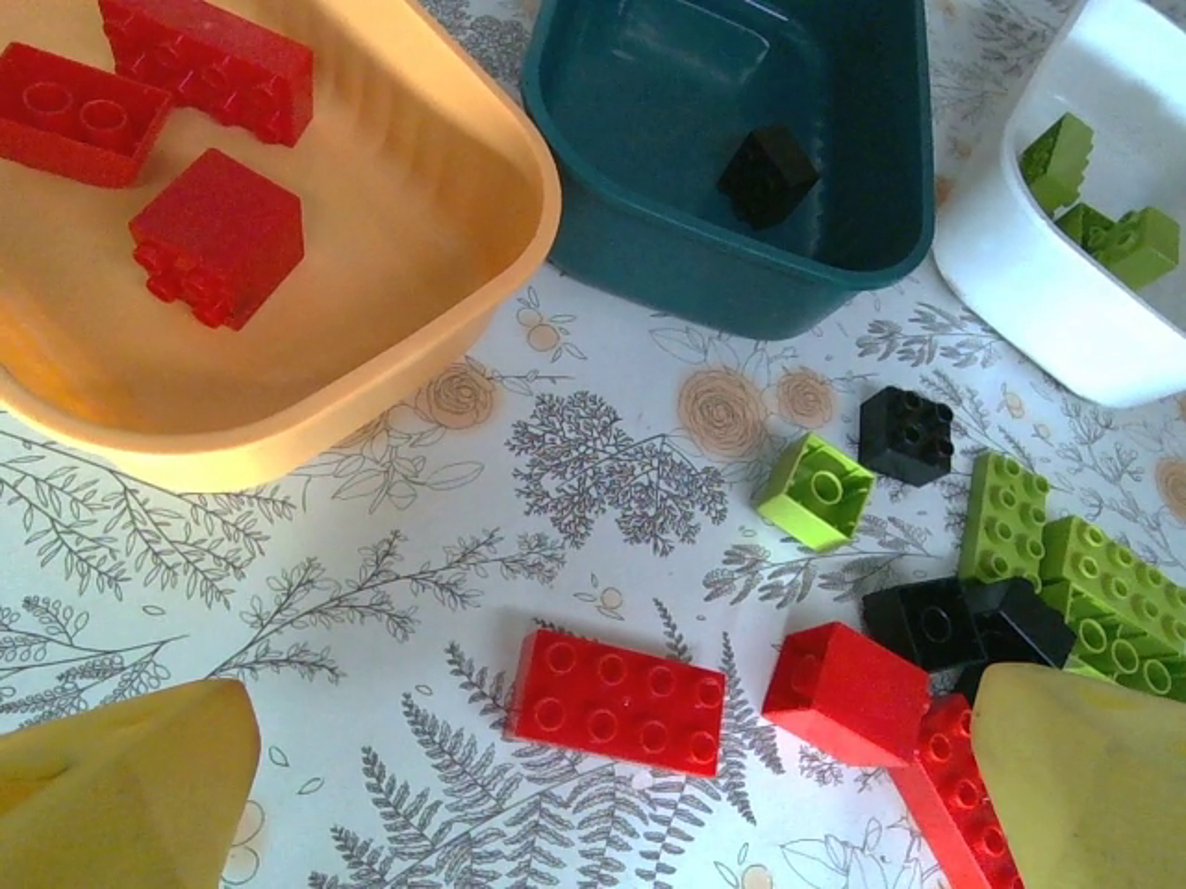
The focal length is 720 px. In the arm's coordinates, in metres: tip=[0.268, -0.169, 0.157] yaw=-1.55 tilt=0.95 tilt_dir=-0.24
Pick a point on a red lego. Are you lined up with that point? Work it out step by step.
Red lego: at (586, 695)
Where the gripper would land if lowered straight down: (455, 757)
Gap right in the picture ≈ 0.035 m
Gap up in the picture ≈ 0.016 m
Picture right, in the arm's axes = (cos(yaw), sin(yaw)) = (cos(-1.55), sin(-1.55)) = (0.021, -1.000)
Picture up, in the arm's axes = (-sin(yaw), cos(yaw)) = (1.000, 0.021)
Move = gap right × picture right + gap up × picture up = 0.035 × (0.021, -1.000) + 0.016 × (1.000, 0.021) = (0.017, -0.035) m
Target = tip + move = (0.268, -0.169) + (0.017, -0.035) = (0.285, -0.204) m
Length of the move = √(0.017² + (-0.035)²) = 0.039 m
Lined up (within 0.02 m)? 0.039 ≥ 0.02, so no
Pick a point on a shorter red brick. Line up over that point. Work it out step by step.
Shorter red brick: at (855, 699)
Where the gripper would land if lowered straight down: (455, 757)
Gap right in the picture ≈ 0.120 m
Gap up in the picture ≈ 0.016 m
Picture right, in the arm's axes = (cos(yaw), sin(yaw)) = (cos(-1.55), sin(-1.55)) = (0.021, -1.000)
Picture up, in the arm's axes = (-sin(yaw), cos(yaw)) = (1.000, 0.021)
Move = gap right × picture right + gap up × picture up = 0.120 × (0.021, -1.000) + 0.016 × (1.000, 0.021) = (0.019, -0.120) m
Target = tip + move = (0.268, -0.169) + (0.019, -0.120) = (0.287, -0.289) m
Length of the move = √(0.019² + (-0.120)²) = 0.121 m
Lined up before the move (within 0.02 m)? 0.121 ≥ 0.02, so no
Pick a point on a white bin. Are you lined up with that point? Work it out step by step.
White bin: at (1109, 341)
Where the gripper would land if lowered straight down: (455, 757)
Gap right in the picture ≈ 0.270 m
Gap up in the picture ≈ 0.168 m
Picture right, in the arm's axes = (cos(yaw), sin(yaw)) = (cos(-1.55), sin(-1.55)) = (0.021, -1.000)
Picture up, in the arm's axes = (-sin(yaw), cos(yaw)) = (1.000, 0.021)
Move = gap right × picture right + gap up × picture up = 0.270 × (0.021, -1.000) + 0.168 × (1.000, 0.021) = (0.174, -0.266) m
Target = tip + move = (0.268, -0.169) + (0.174, -0.266) = (0.442, -0.435) m
Length of the move = √(0.174² + (-0.266)²) = 0.318 m
Lined up (within 0.02 m)? 0.318 ≥ 0.02, so no
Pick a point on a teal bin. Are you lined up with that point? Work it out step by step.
Teal bin: at (643, 91)
Where the gripper would land if lowered straight down: (455, 757)
Gap right in the picture ≈ 0.065 m
Gap up in the picture ≈ 0.294 m
Picture right, in the arm's axes = (cos(yaw), sin(yaw)) = (cos(-1.55), sin(-1.55)) = (0.021, -1.000)
Picture up, in the arm's axes = (-sin(yaw), cos(yaw)) = (1.000, 0.021)
Move = gap right × picture right + gap up × picture up = 0.065 × (0.021, -1.000) + 0.294 × (1.000, 0.021) = (0.295, -0.059) m
Target = tip + move = (0.268, -0.169) + (0.295, -0.059) = (0.563, -0.228) m
Length of the move = √(0.295² + (-0.059)²) = 0.301 m
Lined up (within 0.02 m)? 0.301 ≥ 0.02, so no
